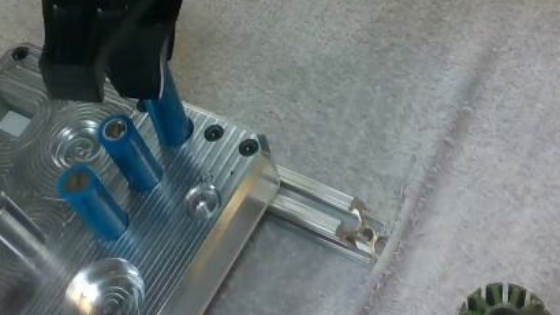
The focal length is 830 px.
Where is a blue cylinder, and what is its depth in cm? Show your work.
Location: (81, 188)
Endpoints: (79, 215), (107, 191)
Size in pixels = sqrt((107 - 79)^2 + (215 - 191)^2) = 37 px
Real size ≈ 1.7 cm
Distance from the camera = focal length * real size / size in pixels = 830 * 1.7 / 37 = 38.1 cm
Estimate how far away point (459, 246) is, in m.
0.44
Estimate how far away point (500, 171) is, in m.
0.45
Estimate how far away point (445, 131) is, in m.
0.47
